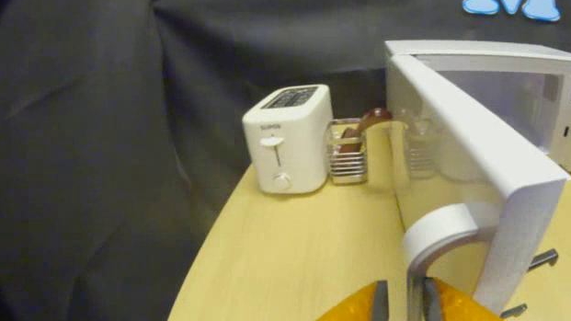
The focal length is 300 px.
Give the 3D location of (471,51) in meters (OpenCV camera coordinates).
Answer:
(0.278, -0.204, 0.367)

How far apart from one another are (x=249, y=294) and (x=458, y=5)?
0.922 metres

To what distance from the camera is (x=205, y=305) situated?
36.0cm

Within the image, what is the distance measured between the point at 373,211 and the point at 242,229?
236 mm

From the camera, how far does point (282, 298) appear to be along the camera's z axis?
0.353 m

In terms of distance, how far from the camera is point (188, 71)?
33.35 inches

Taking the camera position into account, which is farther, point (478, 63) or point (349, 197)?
point (349, 197)

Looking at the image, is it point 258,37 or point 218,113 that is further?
point 218,113

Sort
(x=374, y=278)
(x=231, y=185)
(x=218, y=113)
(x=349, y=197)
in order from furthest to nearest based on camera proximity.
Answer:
(x=231, y=185) → (x=218, y=113) → (x=349, y=197) → (x=374, y=278)

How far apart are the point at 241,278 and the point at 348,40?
2.262 feet

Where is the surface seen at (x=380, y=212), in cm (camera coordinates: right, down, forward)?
(15.8, 10.1, 47.7)

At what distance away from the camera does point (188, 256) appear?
950mm

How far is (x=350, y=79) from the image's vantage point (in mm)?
780

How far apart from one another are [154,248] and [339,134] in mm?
653

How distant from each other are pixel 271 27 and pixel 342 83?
0.903 ft

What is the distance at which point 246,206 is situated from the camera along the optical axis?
0.577 m

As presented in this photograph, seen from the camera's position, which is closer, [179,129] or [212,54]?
[212,54]

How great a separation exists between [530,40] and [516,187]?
95.2 cm

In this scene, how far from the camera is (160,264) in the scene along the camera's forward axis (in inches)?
31.31

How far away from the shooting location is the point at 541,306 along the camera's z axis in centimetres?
20.9

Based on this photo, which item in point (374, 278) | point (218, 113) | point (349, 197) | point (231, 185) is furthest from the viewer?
point (231, 185)

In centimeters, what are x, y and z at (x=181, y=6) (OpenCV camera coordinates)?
(-36.8, -49.9, 74.9)

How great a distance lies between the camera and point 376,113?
0.446 m
